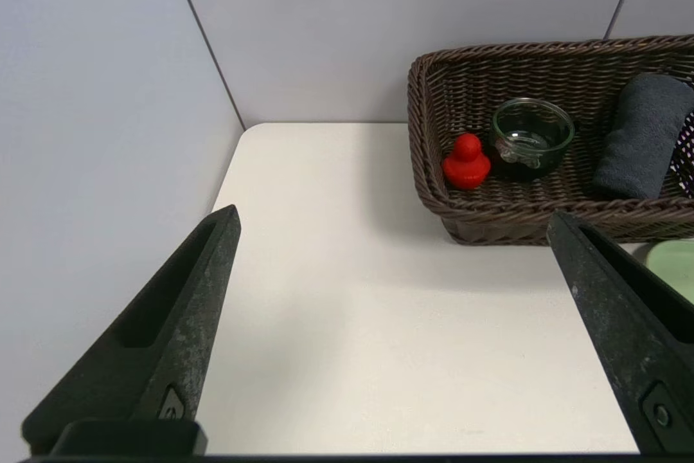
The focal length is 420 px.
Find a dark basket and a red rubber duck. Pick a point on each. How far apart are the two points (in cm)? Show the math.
Dark basket: at (574, 74), depth ~ 40.3 cm
Red rubber duck: at (465, 164), depth ~ 40.4 cm
Gap in the image plane ~ 13.9 cm
Depth gap = 40.4 - 40.3 = 0.1 cm
Total distance = sqrt(gap in the image plane**2 + depth gap**2) = sqrt(13.9**2 + 0.1**2) = 13.9 cm
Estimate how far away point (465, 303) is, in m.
0.37
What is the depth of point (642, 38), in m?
0.38
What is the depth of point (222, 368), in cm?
35.8
